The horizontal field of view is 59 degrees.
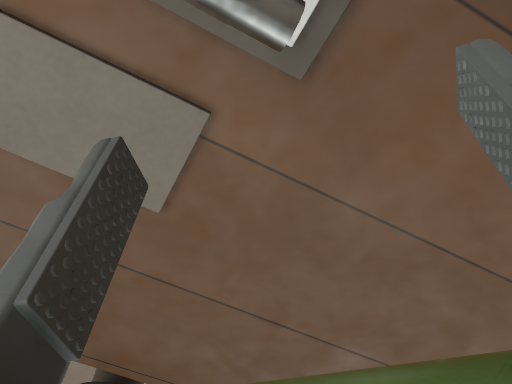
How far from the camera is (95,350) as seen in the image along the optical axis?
0.434 metres

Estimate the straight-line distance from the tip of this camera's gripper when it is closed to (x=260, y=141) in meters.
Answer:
0.143

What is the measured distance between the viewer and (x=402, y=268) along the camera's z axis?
349 mm

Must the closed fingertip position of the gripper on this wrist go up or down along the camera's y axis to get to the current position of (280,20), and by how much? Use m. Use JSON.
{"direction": "up", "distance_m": 0.026}

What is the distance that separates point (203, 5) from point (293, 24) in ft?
0.083

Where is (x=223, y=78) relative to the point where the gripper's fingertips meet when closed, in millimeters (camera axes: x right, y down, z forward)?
(-28, -45, 119)

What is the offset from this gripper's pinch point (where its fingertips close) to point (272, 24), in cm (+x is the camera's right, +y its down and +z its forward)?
(-0.4, -2.5, -1.9)

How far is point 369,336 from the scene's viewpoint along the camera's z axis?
402 millimetres

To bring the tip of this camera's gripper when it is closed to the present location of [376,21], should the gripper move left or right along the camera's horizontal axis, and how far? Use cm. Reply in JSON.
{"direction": "right", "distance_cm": 5.5}

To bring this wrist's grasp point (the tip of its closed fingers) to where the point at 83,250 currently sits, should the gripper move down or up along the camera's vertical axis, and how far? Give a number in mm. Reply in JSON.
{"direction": "down", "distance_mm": 36}

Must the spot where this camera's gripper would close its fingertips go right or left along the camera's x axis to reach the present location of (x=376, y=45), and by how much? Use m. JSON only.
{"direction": "right", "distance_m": 0.057}

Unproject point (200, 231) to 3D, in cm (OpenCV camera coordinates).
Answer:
(-4.1, 2.9, 33.6)

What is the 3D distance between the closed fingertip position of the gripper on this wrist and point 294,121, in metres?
0.136

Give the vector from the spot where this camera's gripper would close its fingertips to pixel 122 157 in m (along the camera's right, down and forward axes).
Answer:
(-0.052, 0.010, 0.003)

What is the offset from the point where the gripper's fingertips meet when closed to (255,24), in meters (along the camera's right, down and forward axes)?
(-0.009, -0.025, -0.018)

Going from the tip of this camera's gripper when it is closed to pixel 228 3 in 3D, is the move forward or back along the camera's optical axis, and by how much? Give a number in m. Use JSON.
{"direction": "back", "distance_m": 0.022}

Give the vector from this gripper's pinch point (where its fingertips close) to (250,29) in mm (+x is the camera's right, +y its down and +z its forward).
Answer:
(-10, -24, -17)

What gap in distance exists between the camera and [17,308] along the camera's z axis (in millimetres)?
95
